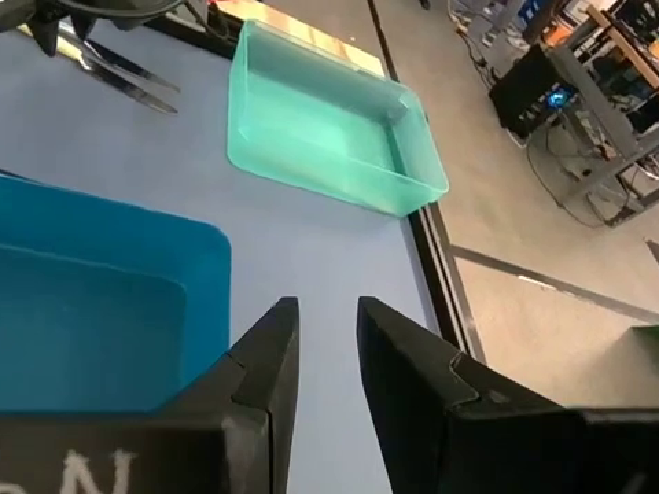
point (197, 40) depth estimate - 21in.
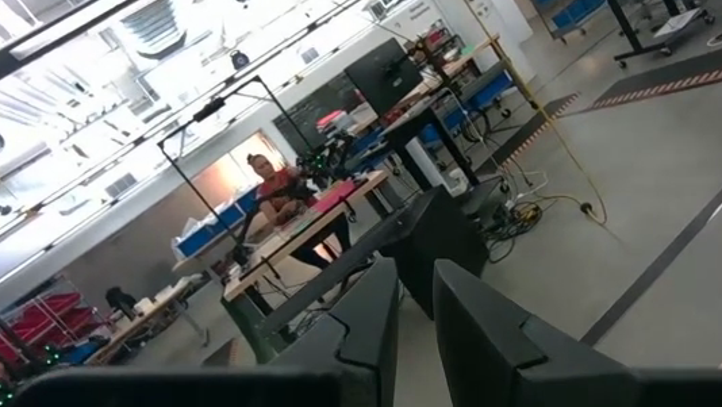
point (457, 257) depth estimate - 103in.
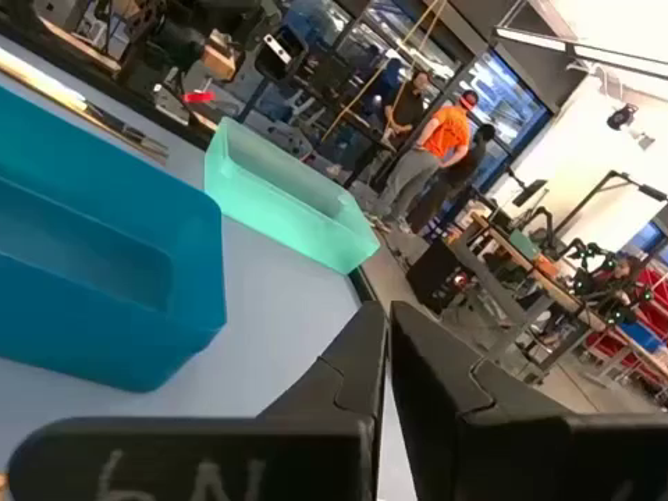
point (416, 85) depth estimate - 145in.
